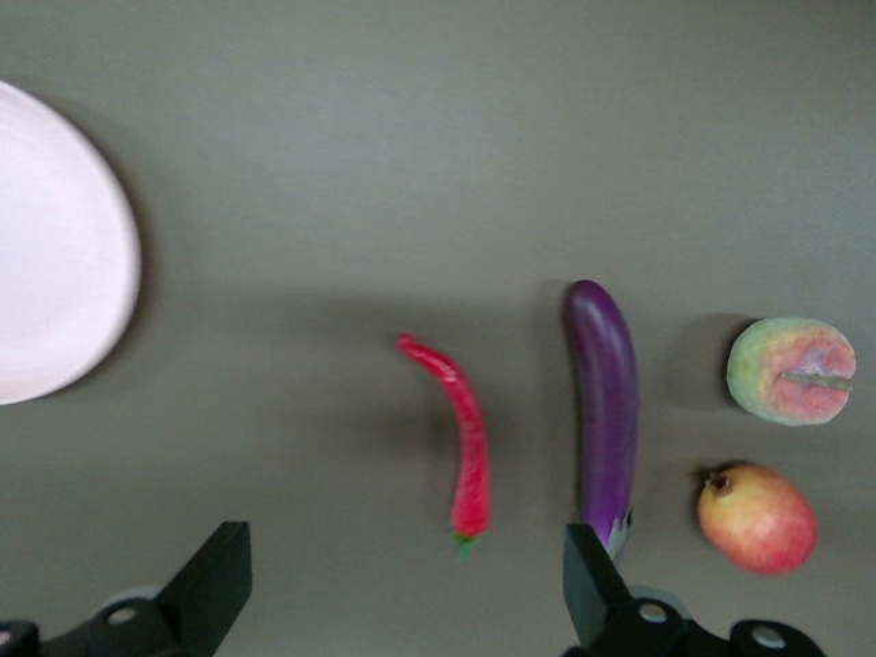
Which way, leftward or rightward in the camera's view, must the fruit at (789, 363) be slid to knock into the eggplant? Leftward.
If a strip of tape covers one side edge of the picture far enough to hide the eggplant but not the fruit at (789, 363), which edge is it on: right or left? Left.
